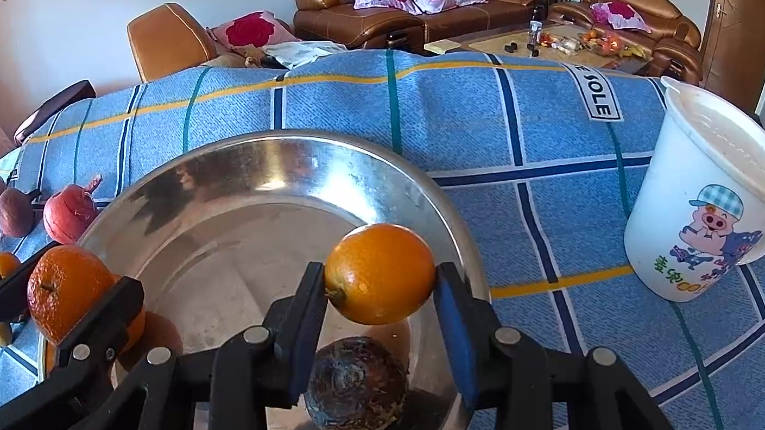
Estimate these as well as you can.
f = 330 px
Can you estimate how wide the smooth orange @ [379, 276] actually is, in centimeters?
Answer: Around 3.6 cm
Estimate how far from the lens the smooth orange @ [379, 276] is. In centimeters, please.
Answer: Around 10.0 cm
